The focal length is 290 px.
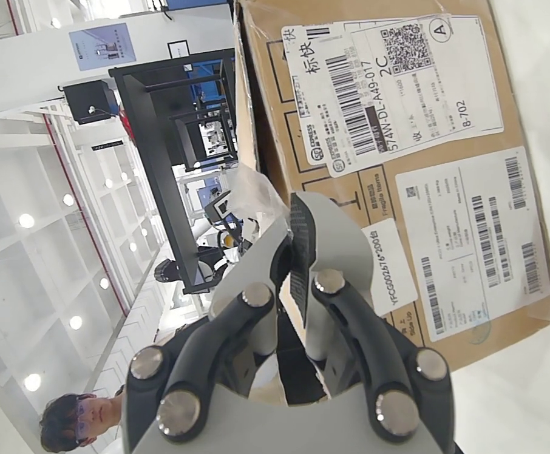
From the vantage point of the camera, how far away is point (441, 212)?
0.161 metres

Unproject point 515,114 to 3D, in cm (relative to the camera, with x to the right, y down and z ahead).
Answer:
(14.9, -6.8, 15.8)

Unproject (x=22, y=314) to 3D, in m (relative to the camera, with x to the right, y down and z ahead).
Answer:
(-3.180, 1.115, 3.948)

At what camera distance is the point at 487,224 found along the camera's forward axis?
16.4 centimetres

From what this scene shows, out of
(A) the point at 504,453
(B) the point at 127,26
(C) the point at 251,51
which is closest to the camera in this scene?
(C) the point at 251,51

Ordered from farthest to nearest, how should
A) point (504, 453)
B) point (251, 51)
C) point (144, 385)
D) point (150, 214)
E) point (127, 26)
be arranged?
point (150, 214), point (127, 26), point (504, 453), point (251, 51), point (144, 385)

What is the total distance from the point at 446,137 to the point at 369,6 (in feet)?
0.285

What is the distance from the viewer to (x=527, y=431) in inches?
8.80

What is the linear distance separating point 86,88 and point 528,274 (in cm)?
464.9

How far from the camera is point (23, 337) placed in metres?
3.877

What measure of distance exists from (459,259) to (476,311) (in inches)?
1.35

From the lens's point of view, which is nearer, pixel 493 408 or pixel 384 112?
pixel 384 112

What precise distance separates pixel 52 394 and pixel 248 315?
525.9 cm

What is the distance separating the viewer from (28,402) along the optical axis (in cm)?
364.8

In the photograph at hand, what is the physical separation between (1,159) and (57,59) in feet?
5.876

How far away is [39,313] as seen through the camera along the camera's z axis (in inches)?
164.54

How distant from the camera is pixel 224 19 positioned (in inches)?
139.71

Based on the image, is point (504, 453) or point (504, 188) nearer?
point (504, 188)

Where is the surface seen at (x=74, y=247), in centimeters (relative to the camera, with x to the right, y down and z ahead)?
(-324.8, 37.7, 505.3)

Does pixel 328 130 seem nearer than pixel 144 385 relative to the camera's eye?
No

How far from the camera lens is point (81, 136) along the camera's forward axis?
4832 mm

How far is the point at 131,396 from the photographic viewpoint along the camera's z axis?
0.068 meters

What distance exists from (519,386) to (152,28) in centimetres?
444.4
